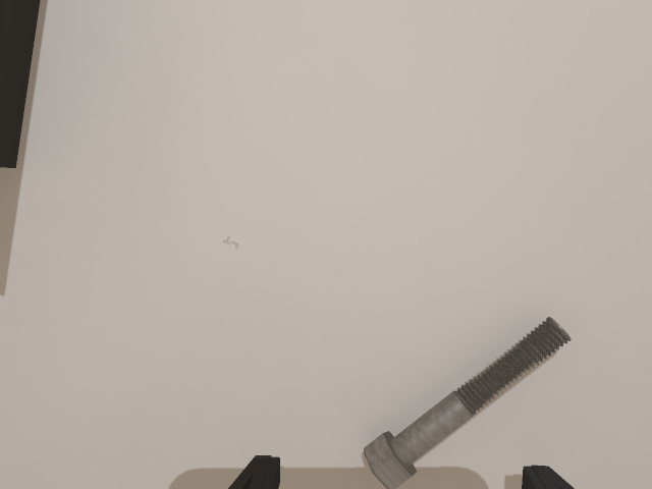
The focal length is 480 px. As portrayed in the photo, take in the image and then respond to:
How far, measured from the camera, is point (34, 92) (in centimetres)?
9.4

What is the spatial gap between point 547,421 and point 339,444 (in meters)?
0.04

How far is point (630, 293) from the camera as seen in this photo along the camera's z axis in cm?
9.5

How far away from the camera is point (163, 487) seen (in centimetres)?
10.4

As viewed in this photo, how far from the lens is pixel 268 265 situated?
97 mm

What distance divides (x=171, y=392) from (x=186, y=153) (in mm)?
50

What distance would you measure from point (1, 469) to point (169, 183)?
0.07m

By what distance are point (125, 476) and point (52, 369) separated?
2.8 cm

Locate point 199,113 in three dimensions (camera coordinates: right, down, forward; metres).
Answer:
(-0.025, -0.026, 0.093)

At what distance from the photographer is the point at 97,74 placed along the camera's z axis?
9.3 centimetres

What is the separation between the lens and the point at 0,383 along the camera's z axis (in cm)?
10.2

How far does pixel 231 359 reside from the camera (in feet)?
0.33

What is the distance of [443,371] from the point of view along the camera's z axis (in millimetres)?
98

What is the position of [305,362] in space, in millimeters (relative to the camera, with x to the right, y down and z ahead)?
(-4, 24, 99)

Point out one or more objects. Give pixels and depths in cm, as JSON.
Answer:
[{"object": "bolt", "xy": [457, 406], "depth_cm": 9.2}]
